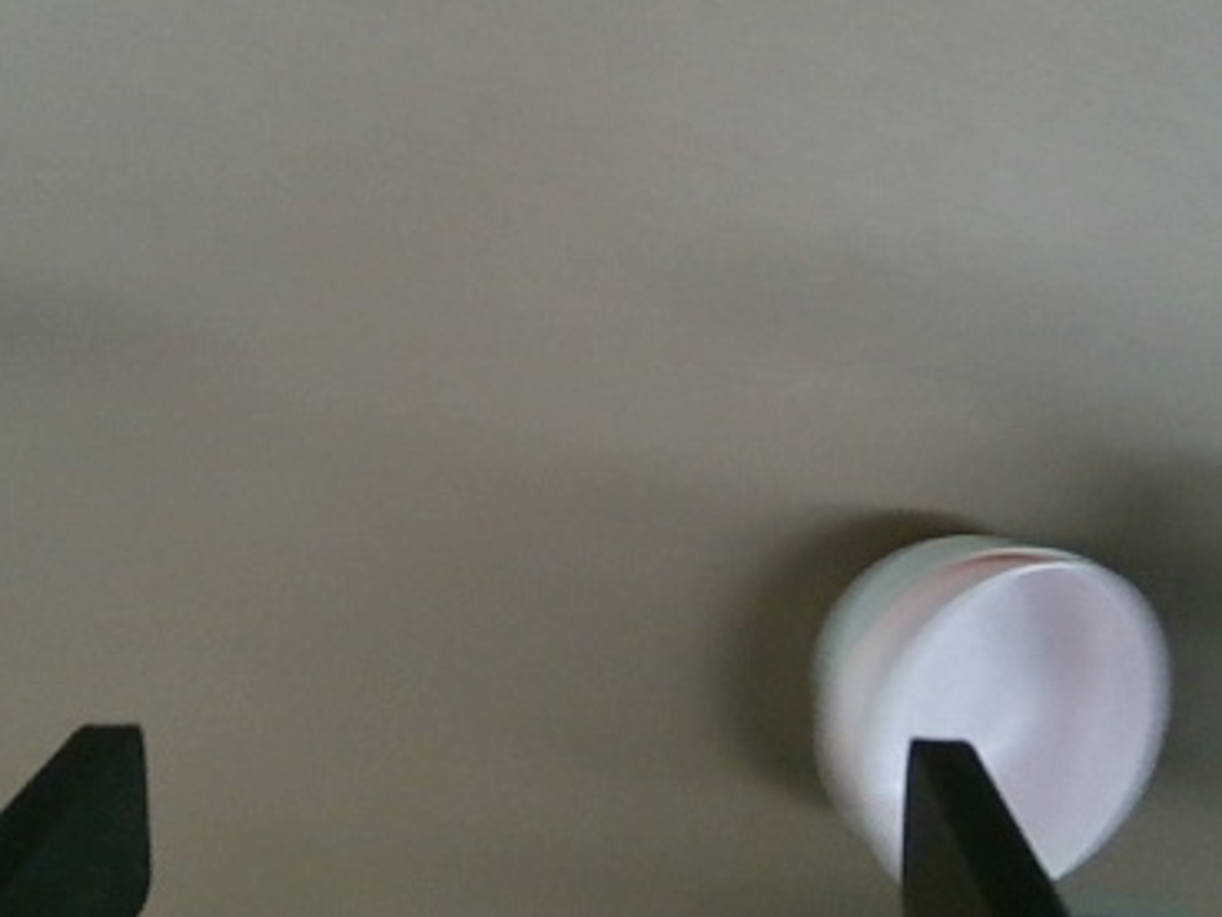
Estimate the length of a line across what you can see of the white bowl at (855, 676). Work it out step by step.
True span ≈ 12.0 cm
Edge pixels: (815, 707), (1170, 707)
Span in the image = 1170 - 815 = 355 px
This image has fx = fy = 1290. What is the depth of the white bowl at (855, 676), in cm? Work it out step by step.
Depth = focal length · true span / span in the image = 1290 · 12.0 / 355 = 43.6 cm
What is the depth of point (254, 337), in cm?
42.8
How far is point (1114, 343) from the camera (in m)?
0.467
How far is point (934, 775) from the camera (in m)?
0.139
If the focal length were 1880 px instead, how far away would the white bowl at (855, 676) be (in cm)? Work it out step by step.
Depth = focal length · true span / span in the image = 1880 · 12.0 / 355 = 63.5 cm
